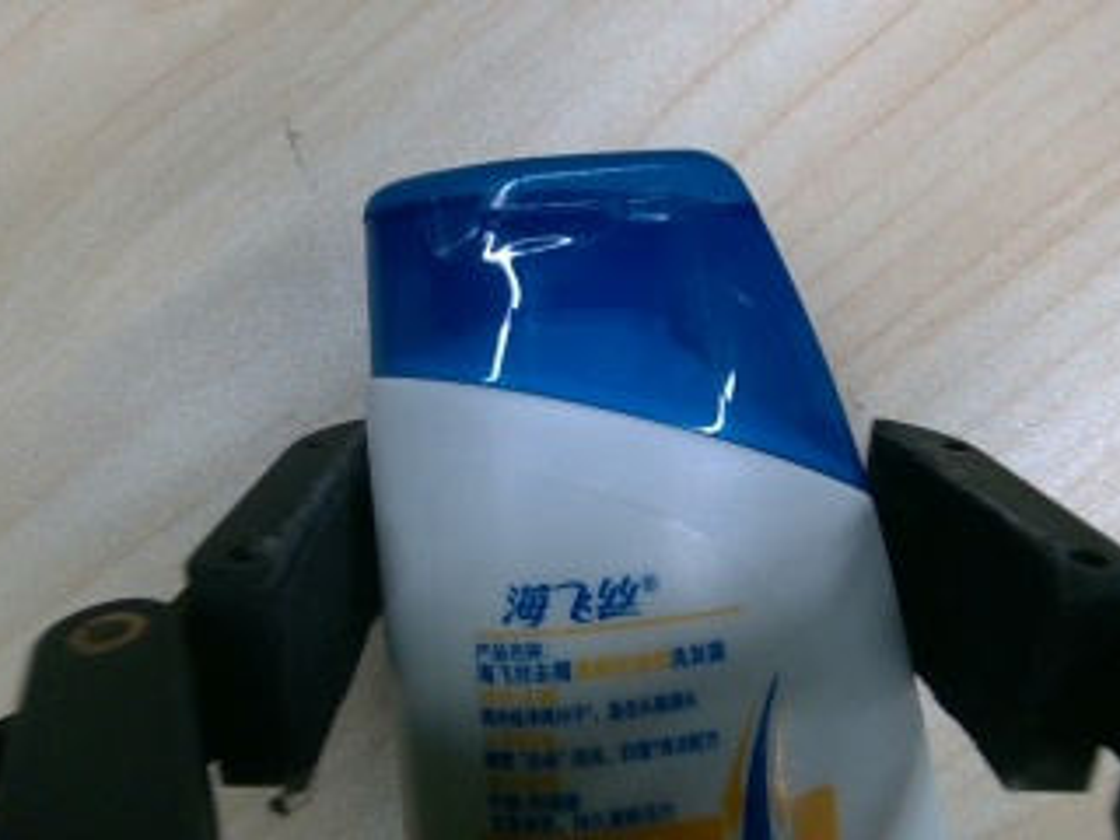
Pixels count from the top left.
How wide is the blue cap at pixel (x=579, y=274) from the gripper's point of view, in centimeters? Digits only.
2.6

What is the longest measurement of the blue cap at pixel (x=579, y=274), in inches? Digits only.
1.8

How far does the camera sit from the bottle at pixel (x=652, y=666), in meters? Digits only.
0.071

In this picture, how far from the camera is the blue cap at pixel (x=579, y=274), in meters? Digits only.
0.073

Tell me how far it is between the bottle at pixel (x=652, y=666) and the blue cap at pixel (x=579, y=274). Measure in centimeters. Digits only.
3.7

